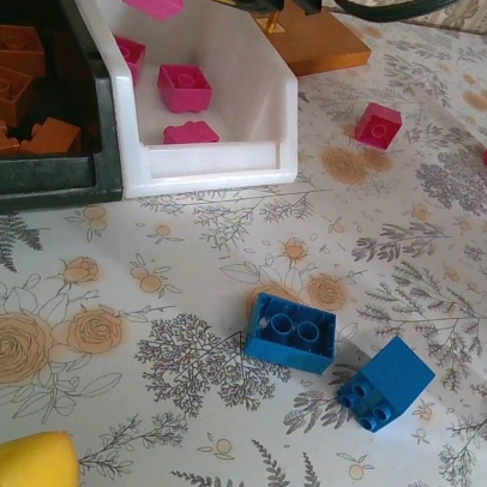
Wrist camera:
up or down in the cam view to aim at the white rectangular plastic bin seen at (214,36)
up

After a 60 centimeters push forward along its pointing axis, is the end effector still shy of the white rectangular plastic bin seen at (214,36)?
no

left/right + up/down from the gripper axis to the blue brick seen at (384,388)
right: 5.1 centimeters; down: 8.8 centimeters

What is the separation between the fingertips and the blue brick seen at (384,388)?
16.5 centimeters

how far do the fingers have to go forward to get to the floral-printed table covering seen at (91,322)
14.4 centimeters

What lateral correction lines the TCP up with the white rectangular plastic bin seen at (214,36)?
left: 5.9 centimeters

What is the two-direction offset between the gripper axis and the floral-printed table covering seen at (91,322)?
left: 10.5 centimeters; down: 5.7 centimeters

